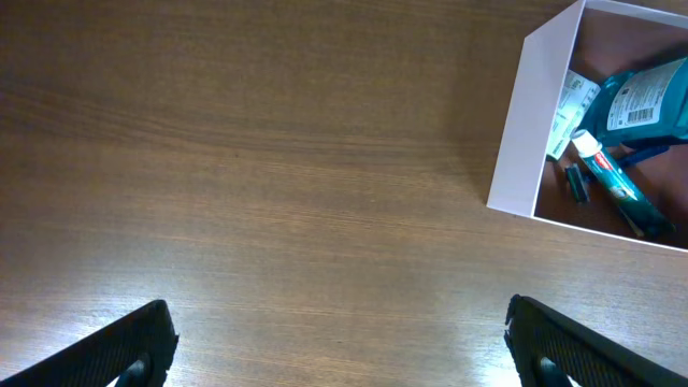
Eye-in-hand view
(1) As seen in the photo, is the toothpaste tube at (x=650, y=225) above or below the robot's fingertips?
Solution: Above
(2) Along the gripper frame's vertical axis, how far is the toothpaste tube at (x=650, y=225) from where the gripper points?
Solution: Down: 11.8 centimetres
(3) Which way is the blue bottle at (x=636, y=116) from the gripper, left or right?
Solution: right
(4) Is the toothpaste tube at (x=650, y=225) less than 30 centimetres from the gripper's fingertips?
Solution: No
